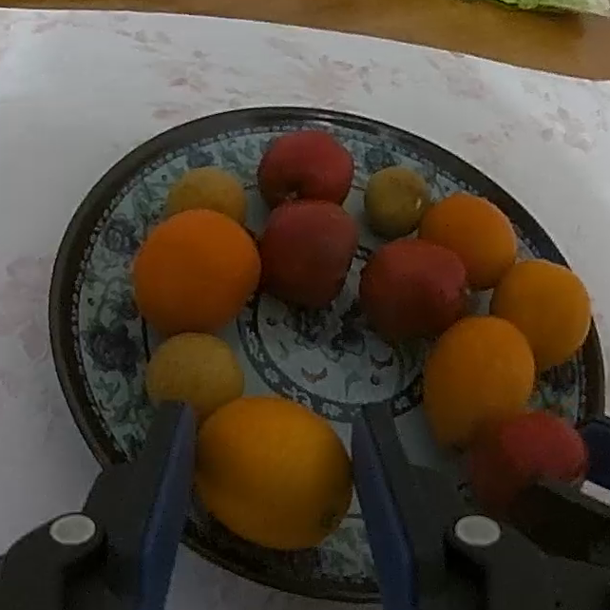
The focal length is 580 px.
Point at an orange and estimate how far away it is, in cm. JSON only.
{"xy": [199, 261], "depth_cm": 14.7}
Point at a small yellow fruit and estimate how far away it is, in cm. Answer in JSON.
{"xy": [215, 189], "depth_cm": 17.6}
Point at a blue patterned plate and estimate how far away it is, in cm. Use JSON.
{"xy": [320, 360], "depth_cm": 17.1}
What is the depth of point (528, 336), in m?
0.16
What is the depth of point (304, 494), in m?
0.11
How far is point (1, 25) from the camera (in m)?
0.27
